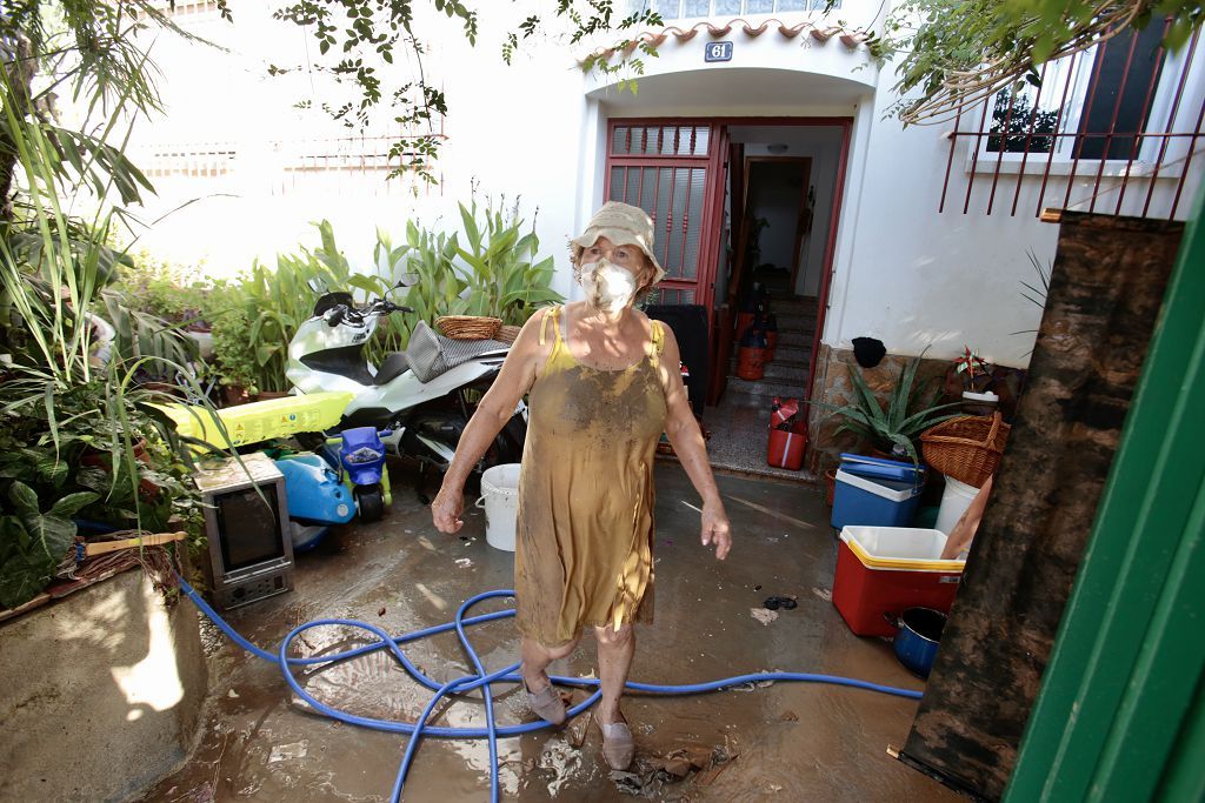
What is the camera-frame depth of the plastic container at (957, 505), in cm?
359.6
